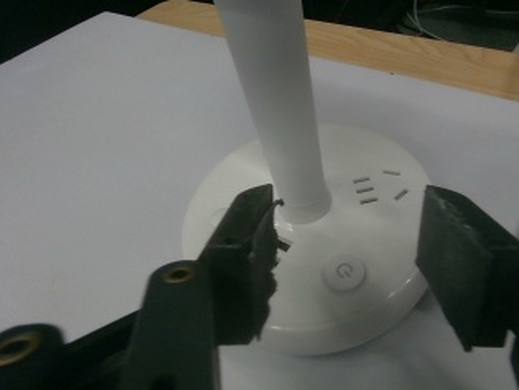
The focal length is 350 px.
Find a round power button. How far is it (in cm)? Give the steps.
Pixel: (343, 272)
Edge pixels: (321, 273), (365, 273)
Span in pixels = 365 − 321 = 44 px
Actual span ≈ 1.7 cm
Distance = focal length × actual span ÷ span in pixels = 350 × 1.7 ÷ 44 = 13.5 cm
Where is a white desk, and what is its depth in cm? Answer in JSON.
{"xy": [73, 147], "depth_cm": 26.3}
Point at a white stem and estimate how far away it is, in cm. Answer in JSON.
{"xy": [283, 98], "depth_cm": 10.9}
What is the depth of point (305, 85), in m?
0.110
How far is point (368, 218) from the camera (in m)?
0.148
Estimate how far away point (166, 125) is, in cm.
26.5
